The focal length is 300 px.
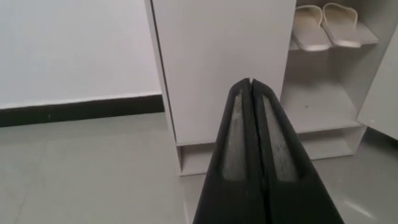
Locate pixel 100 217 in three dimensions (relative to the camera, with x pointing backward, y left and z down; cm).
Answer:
(-84.3, 26.7, 28.5)

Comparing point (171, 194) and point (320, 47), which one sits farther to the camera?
point (171, 194)

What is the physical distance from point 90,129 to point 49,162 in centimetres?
16.0

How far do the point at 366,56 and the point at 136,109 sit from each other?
0.757 meters

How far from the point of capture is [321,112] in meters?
0.852

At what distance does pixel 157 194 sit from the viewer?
0.877 metres

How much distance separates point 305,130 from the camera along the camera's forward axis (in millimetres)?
812

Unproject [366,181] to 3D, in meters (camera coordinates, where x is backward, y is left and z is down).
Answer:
(-0.858, -0.504, 0.209)

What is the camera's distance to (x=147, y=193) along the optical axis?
2.893ft

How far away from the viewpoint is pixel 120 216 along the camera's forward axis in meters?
0.841

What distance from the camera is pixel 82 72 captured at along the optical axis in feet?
3.167

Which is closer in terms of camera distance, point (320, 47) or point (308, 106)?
point (320, 47)

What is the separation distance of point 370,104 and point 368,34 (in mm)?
184

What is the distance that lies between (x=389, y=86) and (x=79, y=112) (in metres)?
0.957

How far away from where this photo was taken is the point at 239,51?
0.596m

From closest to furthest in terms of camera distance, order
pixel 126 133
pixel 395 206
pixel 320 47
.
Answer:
1. pixel 320 47
2. pixel 395 206
3. pixel 126 133

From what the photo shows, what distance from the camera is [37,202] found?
888 millimetres

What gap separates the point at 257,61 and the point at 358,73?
384 millimetres

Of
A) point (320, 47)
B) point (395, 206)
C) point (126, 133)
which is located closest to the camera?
point (320, 47)

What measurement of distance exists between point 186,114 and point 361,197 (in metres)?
0.564

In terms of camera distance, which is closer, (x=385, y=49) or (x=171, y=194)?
(x=385, y=49)

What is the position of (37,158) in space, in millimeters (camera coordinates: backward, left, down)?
(-989, 505, 146)

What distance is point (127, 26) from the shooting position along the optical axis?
867 mm
